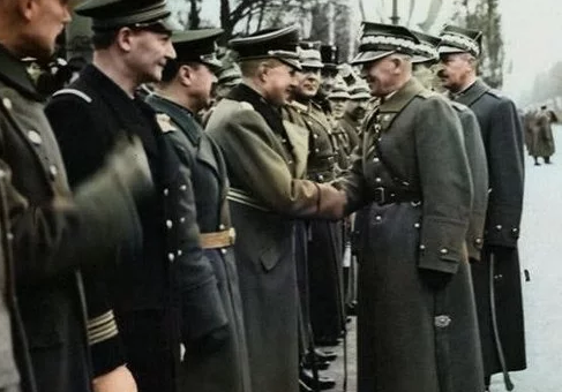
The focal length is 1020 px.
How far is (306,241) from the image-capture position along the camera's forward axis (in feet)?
21.6

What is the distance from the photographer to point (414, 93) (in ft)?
15.0

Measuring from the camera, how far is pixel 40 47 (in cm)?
255

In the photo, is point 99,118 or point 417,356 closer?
point 99,118

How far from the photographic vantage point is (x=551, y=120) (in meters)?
32.8

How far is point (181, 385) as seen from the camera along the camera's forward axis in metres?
3.98

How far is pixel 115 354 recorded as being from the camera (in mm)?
2847

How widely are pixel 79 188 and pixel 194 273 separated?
1191 mm

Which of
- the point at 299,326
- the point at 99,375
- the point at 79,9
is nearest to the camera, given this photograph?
the point at 99,375

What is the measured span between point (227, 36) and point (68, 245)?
19.6 meters

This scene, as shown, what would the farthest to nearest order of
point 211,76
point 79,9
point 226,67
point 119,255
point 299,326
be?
point 226,67
point 299,326
point 211,76
point 79,9
point 119,255

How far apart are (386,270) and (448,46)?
1739 millimetres

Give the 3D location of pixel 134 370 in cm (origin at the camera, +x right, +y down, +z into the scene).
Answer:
(-47, 57, 330)

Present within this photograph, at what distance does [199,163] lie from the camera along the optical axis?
394 centimetres

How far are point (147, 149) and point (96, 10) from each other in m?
0.47

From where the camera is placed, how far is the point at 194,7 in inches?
781

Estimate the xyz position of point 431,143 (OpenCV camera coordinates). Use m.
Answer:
(0.66, -0.23, 4.44)

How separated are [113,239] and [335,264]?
547 cm

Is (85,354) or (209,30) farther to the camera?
(209,30)

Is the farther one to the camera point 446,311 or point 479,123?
point 479,123

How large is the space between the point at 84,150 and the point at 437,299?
212 centimetres

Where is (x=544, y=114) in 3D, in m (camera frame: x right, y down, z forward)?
(8.23, -2.55, 31.52)

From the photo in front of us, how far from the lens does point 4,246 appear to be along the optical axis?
203 centimetres
